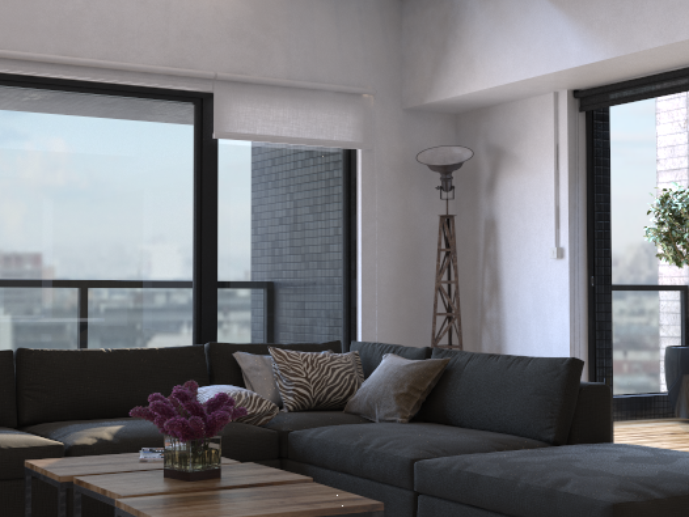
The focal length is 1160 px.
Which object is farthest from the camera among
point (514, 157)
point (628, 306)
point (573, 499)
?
point (628, 306)

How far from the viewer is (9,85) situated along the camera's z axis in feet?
19.0

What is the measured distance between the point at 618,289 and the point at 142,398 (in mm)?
4990

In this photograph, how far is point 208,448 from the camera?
12.0ft

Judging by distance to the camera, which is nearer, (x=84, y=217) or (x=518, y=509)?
(x=518, y=509)

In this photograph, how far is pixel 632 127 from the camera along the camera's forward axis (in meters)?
44.2

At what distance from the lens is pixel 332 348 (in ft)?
20.0

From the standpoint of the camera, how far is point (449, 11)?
6565 millimetres

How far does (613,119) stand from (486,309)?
39.0 metres

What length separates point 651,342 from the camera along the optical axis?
9535 millimetres

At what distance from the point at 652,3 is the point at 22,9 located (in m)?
3.04

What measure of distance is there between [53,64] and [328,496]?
10.8ft

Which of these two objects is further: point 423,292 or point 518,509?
point 423,292

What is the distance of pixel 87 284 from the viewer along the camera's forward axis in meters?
5.98

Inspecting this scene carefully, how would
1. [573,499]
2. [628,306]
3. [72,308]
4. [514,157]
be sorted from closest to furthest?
[573,499] → [72,308] → [514,157] → [628,306]

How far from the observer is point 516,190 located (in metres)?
6.67

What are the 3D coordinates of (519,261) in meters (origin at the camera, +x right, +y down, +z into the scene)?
(0.99, 0.01, 6.64)

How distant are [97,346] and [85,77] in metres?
1.39

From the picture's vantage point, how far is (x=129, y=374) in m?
5.46

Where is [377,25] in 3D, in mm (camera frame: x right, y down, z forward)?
(197, -1383, 6883)

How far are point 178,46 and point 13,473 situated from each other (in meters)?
2.66

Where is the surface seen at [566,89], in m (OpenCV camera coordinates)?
(1.20, -0.91, 6.32)

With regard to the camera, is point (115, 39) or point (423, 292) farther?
point (423, 292)
